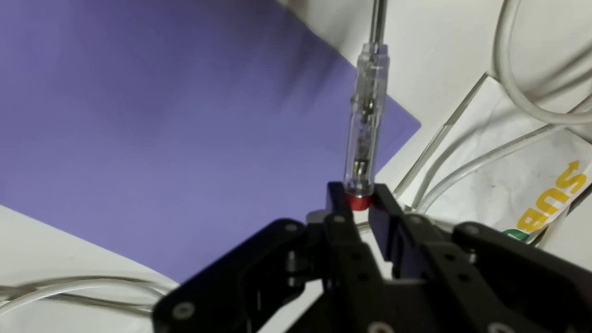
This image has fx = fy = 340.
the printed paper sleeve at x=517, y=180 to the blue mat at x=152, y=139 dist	0.31 m
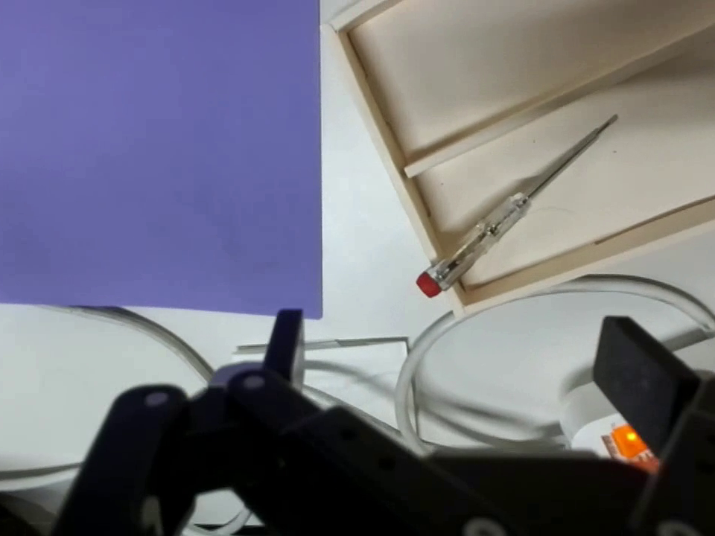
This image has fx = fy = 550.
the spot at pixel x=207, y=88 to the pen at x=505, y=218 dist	0.19 m
